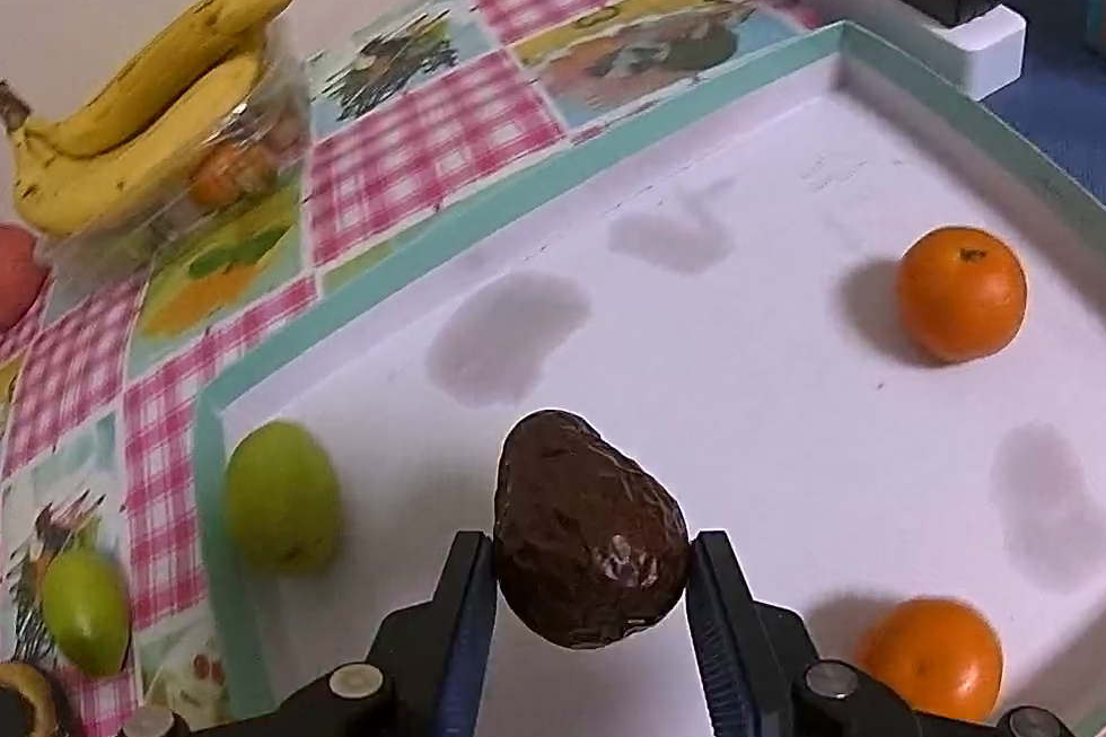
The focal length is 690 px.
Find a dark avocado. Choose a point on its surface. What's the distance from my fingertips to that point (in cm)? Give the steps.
Where the fingertips would meet: pixel (589, 564), depth ≈ 12.9 cm
Dark avocado: pixel (589, 544), depth ≈ 10.5 cm
Ahead = object depth − fingertip depth = 10.5 − 12.9 = -2.4 cm
Right of the fingertips ≈ 0.0 cm
Down from the fingertips ≈ -1.0 cm
Straight-line distance = √(ahead² + right² + down²) = √((-2.4)² + 0.0² + (-1.0)²) = 2.6 cm
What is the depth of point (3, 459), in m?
0.304
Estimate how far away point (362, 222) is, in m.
0.290
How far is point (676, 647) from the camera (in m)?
0.169
